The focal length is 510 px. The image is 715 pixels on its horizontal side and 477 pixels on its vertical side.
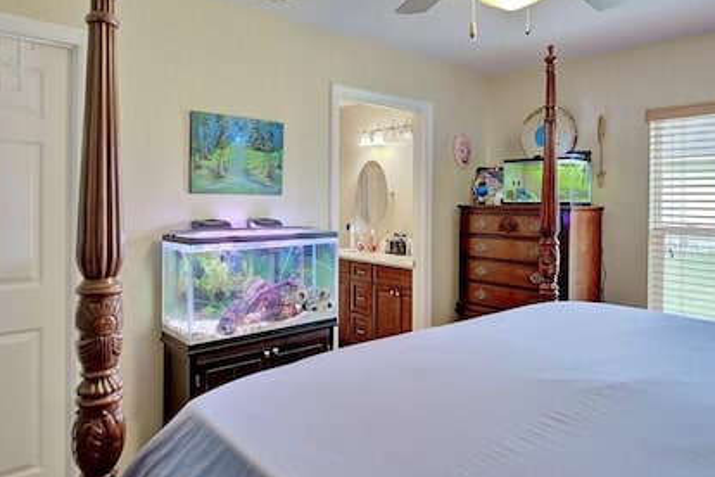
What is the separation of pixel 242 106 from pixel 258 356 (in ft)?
4.36

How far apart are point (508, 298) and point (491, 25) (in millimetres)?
1778

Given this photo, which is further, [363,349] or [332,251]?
[332,251]

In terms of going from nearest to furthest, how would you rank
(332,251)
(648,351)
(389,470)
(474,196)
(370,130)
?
(389,470), (648,351), (332,251), (474,196), (370,130)

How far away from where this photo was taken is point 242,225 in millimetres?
2838

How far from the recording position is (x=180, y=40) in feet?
8.48

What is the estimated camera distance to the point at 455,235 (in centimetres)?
399

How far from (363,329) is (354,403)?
10.4 ft

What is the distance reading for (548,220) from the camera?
2.58m

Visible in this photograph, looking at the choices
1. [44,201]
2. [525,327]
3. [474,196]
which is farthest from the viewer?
[474,196]

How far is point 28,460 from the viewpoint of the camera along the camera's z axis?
237 centimetres

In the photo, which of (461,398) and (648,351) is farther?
(648,351)

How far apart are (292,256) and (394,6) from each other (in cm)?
145

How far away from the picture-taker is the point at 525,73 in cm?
387

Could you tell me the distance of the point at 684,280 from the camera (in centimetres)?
315

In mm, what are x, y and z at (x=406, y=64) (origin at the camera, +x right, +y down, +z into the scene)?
(357, -1247, 3553)

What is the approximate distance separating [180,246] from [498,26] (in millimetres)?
2172

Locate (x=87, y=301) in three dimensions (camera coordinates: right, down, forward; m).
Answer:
(-0.60, 0.14, 1.20)

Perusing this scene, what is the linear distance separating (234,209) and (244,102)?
0.59 metres

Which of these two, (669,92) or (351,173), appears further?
(351,173)

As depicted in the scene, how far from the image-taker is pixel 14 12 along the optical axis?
2.15 m

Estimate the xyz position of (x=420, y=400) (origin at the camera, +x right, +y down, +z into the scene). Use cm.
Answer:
(15, 38, 124)

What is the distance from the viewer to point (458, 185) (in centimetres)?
399
